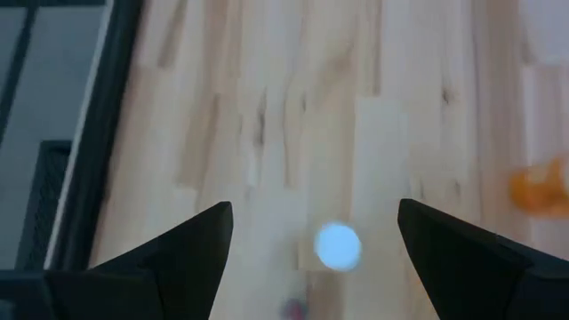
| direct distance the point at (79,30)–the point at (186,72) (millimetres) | 1217 |
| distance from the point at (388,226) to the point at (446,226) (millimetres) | 153 |
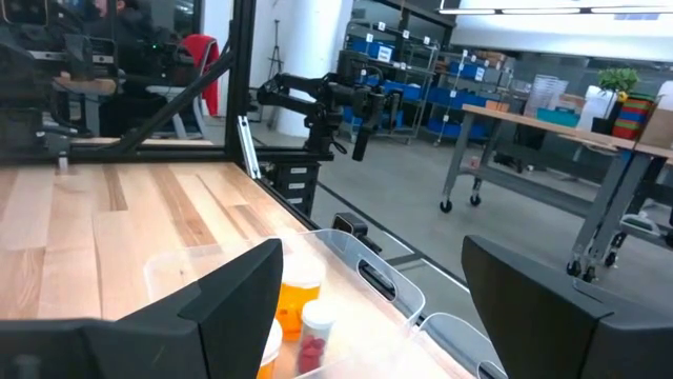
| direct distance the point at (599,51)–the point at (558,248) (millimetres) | 2765 |
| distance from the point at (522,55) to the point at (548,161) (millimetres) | 2515 |
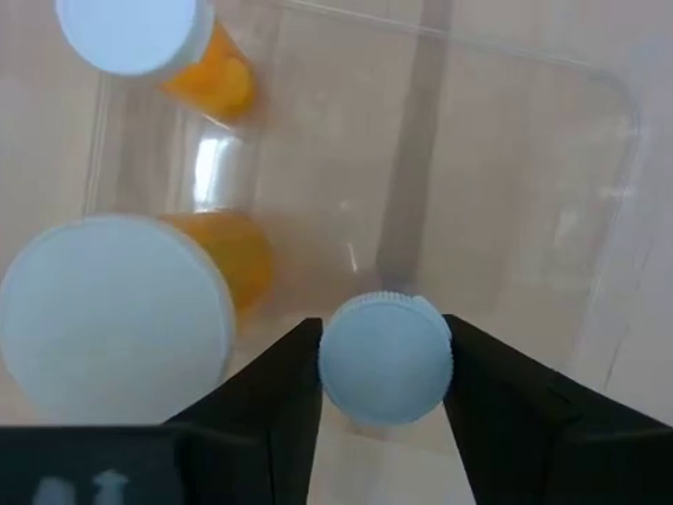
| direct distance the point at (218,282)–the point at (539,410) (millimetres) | 53 |
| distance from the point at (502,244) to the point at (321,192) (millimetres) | 63 |
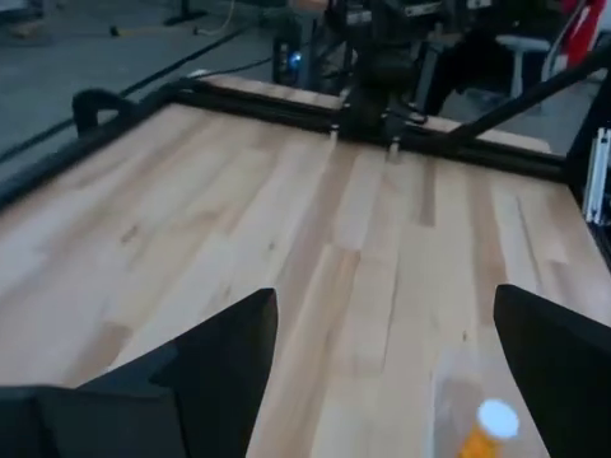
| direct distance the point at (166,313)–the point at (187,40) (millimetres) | 4026 |
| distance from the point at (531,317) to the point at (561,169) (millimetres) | 730 |
